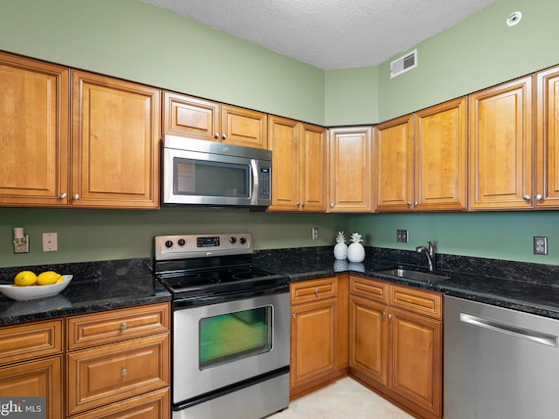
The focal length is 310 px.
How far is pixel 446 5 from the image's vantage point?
2013mm

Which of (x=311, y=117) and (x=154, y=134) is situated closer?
(x=154, y=134)

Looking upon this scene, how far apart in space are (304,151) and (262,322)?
143 cm

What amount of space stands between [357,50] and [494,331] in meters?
2.26

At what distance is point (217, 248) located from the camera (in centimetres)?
251

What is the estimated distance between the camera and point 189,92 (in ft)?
7.12

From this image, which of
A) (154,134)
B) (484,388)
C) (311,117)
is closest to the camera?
(484,388)

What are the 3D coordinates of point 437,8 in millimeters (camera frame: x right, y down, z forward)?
(1059, -1345, 2043)

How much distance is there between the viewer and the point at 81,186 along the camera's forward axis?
1816mm

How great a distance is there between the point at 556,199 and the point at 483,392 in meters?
1.12

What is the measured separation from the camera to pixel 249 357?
2.01 metres

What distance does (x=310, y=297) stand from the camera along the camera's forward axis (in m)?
2.33

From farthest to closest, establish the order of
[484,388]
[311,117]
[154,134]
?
[311,117], [154,134], [484,388]

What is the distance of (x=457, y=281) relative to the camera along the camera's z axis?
2.02 metres

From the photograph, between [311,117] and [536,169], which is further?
[311,117]

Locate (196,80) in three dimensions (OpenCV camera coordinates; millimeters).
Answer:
(-575, -902, 2211)

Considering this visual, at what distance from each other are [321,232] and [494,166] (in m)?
1.65

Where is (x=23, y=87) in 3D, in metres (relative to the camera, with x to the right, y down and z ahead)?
(-1.33, -0.63, 1.67)

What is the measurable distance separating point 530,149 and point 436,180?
1.96 ft

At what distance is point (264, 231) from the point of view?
284 cm

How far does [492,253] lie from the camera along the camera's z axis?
7.12 ft

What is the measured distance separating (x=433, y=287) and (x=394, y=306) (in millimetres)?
355
